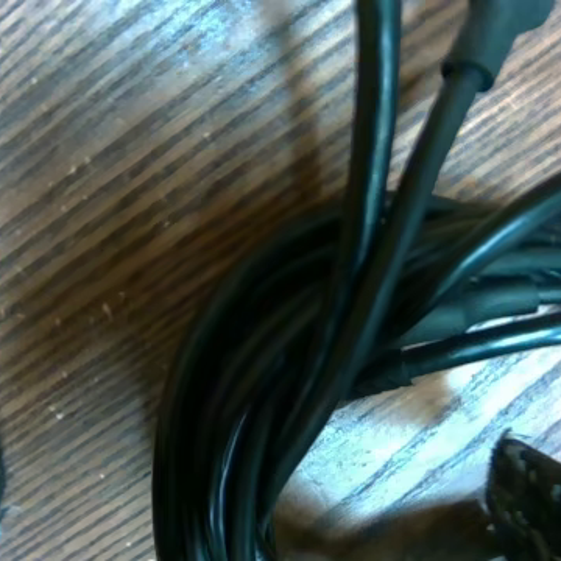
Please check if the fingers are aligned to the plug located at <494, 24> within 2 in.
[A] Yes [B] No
B
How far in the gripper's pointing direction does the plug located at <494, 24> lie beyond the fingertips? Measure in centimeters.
0.5 cm
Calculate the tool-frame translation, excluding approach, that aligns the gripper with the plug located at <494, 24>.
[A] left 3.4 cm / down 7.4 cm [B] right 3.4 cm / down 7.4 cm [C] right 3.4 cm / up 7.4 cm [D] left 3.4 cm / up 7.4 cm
C
